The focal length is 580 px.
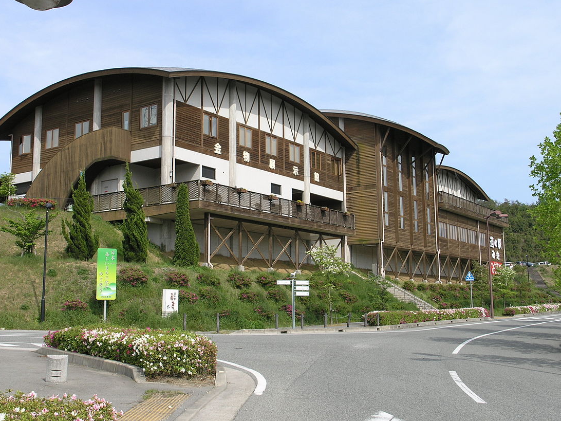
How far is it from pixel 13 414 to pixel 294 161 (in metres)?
37.3

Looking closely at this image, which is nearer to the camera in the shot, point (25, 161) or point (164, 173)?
point (164, 173)

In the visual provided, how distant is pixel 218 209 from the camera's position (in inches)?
1241

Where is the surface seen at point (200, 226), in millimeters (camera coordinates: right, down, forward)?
(-4755, 975, 34729)

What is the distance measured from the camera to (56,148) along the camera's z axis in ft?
123

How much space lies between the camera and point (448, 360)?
49.2 ft

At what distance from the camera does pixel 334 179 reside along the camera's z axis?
4607 cm

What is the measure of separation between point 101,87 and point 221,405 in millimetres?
31247

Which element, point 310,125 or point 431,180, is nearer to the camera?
point 310,125

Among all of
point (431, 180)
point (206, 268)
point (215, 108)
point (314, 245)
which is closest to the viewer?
point (206, 268)

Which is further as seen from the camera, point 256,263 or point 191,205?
point 256,263

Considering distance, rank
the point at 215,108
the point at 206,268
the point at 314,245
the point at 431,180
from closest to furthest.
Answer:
the point at 206,268 → the point at 215,108 → the point at 314,245 → the point at 431,180

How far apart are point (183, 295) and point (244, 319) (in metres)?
3.31

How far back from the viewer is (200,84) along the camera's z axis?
34892 millimetres

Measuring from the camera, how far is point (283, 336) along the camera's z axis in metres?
22.8

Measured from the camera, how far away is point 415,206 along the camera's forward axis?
5237 cm

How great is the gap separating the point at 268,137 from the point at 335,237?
947 centimetres

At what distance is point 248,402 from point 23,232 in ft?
69.5

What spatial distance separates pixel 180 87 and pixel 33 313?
51.0 feet

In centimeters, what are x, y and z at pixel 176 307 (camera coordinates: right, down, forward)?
(-447, 414, 2508)

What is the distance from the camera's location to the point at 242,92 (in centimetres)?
3781

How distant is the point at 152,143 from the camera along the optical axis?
108 ft

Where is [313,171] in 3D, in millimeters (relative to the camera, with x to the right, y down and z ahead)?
(2470, -2878, 43554)
